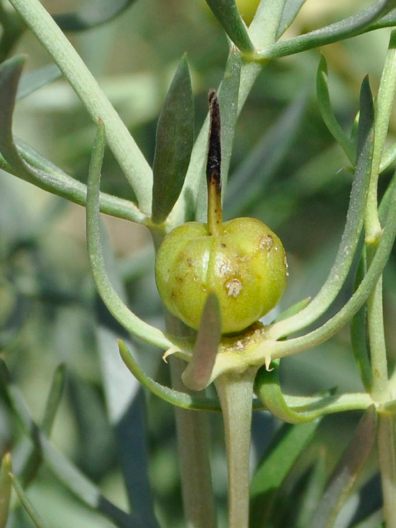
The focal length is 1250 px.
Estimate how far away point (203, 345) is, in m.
0.082
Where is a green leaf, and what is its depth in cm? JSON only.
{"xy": [349, 226], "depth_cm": 8.9}
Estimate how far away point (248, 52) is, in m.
0.096
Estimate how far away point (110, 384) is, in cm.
11.9
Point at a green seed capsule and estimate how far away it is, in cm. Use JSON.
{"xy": [220, 259], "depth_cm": 8.6}
